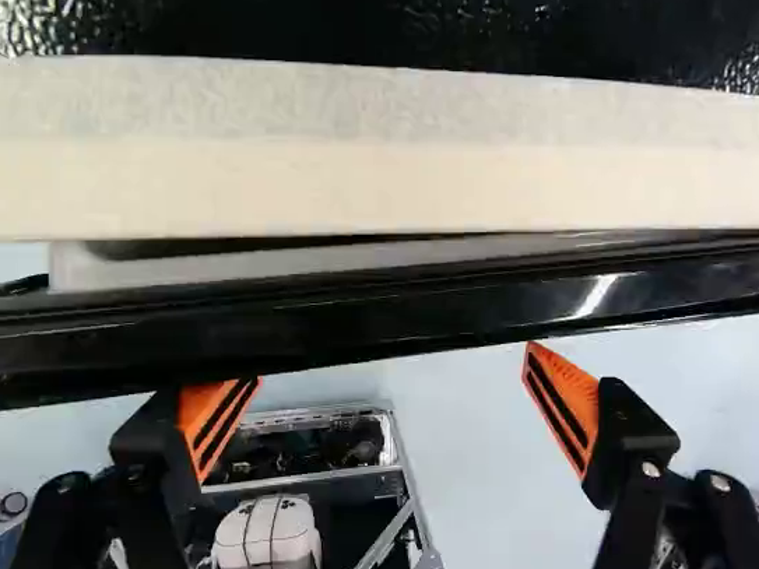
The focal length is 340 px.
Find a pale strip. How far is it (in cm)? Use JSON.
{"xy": [347, 122], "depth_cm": 10.3}
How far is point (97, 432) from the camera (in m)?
0.876
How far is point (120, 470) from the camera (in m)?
0.102
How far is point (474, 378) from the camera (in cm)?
104.2
